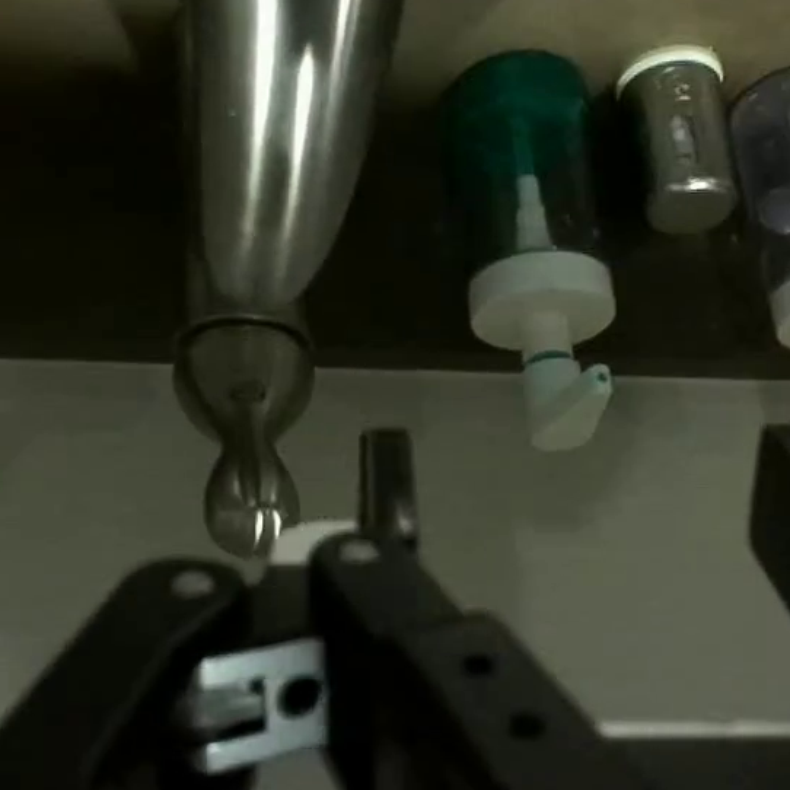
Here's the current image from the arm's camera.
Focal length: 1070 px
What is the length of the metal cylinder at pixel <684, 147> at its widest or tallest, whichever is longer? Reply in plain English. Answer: Along its longest axis, the metal cylinder at pixel <684, 147> measures 8.2 cm.
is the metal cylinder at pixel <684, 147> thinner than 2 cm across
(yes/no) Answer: No.
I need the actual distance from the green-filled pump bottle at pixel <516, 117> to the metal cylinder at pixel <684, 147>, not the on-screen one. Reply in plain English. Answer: distance from the green-filled pump bottle at pixel <516, 117> to the metal cylinder at pixel <684, 147> is roughly 7.2 cm
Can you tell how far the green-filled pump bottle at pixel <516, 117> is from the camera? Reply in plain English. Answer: The distance between the lens and the green-filled pump bottle at pixel <516, 117> is 46.3 cm.
